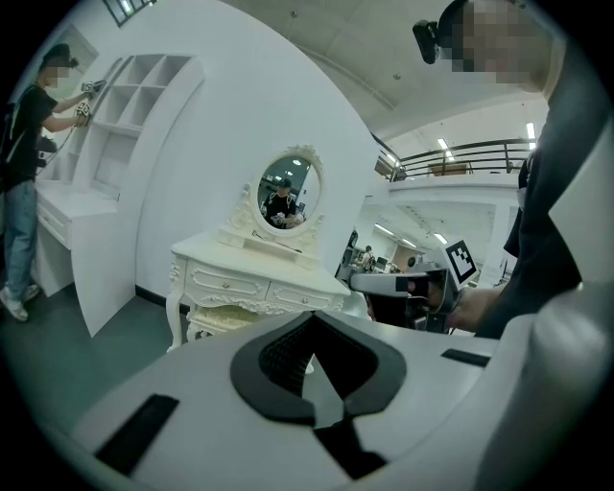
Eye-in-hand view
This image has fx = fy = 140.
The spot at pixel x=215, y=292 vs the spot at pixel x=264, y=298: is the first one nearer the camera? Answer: yes
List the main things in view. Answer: Vanity with mirror, white shelving desk, people, gripper, black-and-white marker, railing
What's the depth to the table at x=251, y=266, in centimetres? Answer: 69.9
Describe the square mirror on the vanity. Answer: The mirror is oval, not square, with an ornate cream frame.
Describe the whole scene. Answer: A fisheye view shows a bright indoor space with white walls, a dark green floor and an upper level with a railing. An ornate cream vanity with a mirror stands near the middle, and a person at the left reaches toward a white desk with shelves. Another person is close by on the right, near a handheld device with a black-and-white marker, while black gripper jaws fill the foreground.
